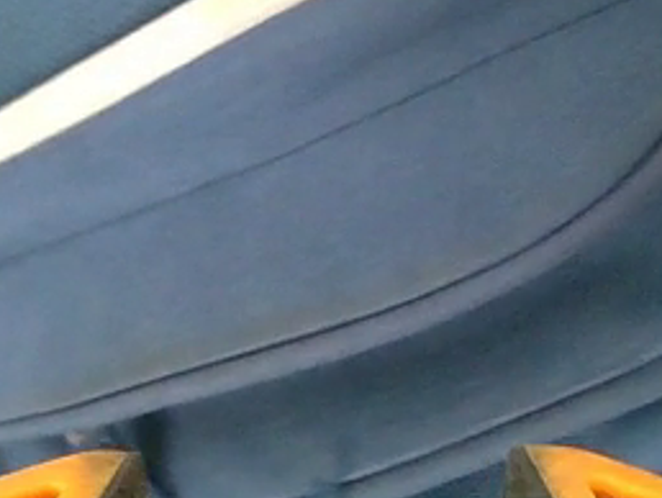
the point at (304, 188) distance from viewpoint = 16 centimeters
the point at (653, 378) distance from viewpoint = 15 centimeters
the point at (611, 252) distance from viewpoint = 15 centimeters
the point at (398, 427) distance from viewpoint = 17 centimeters
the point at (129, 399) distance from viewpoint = 19 centimeters
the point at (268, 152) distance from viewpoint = 16 centimeters
